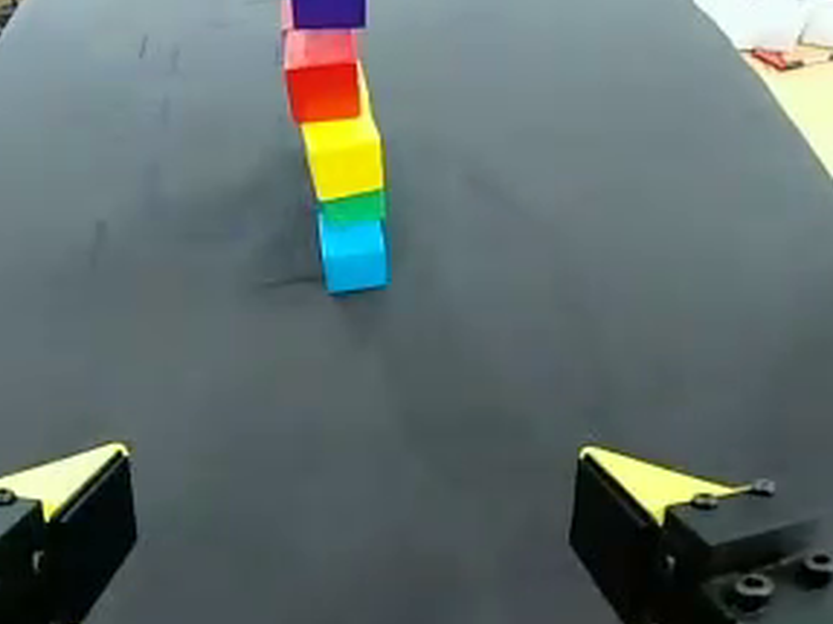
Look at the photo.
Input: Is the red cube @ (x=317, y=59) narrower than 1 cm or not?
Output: nope
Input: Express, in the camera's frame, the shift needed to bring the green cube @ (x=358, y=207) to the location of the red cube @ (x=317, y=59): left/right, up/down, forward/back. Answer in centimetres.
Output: 1.7 cm to the left; 5.9 cm up; 4.1 cm back
